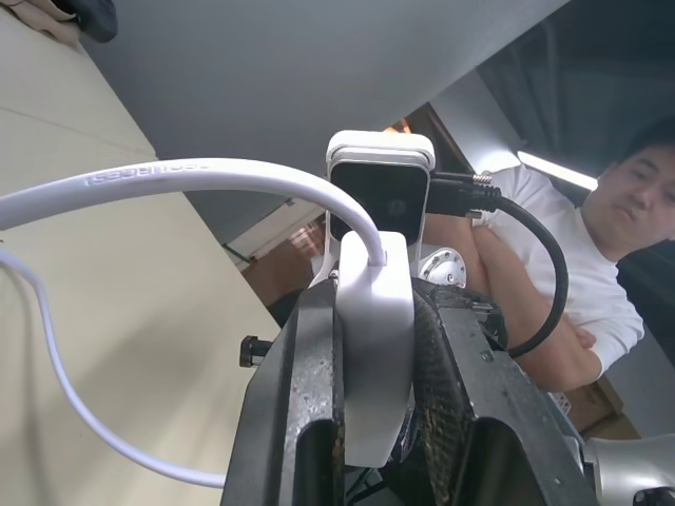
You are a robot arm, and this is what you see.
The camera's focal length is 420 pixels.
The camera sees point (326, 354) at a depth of 6.8 centimeters.
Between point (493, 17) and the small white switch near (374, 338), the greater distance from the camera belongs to point (493, 17).
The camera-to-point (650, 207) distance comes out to 74.5 centimeters.
